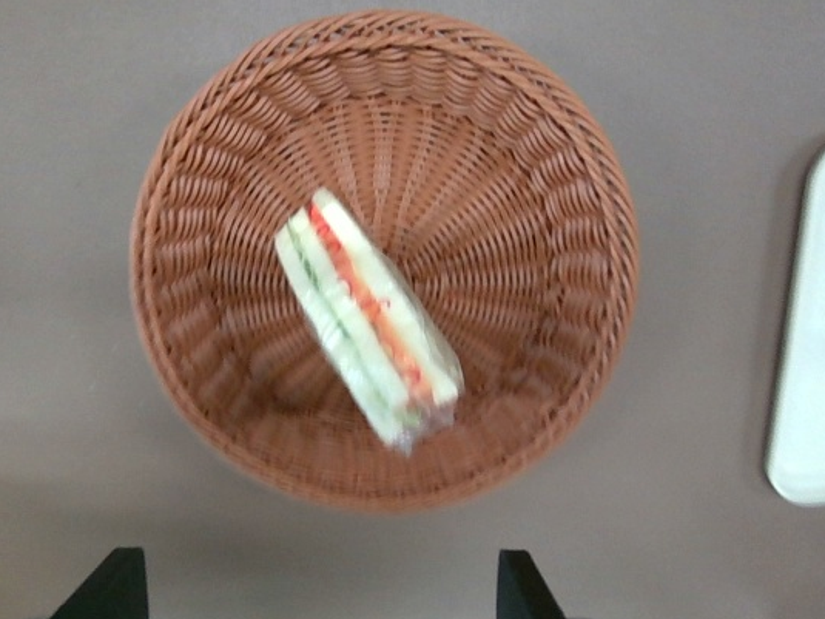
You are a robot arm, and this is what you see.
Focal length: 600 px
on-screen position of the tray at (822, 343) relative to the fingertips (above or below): Above.
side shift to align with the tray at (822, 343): Right by 326 millimeters.
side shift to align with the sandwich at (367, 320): Right by 11 millimeters.
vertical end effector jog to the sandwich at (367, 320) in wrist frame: Up by 51 millimeters.
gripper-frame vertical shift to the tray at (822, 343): Up by 26 millimeters.
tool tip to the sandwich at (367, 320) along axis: 157 millimeters.
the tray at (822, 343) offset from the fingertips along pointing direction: 254 millimeters.
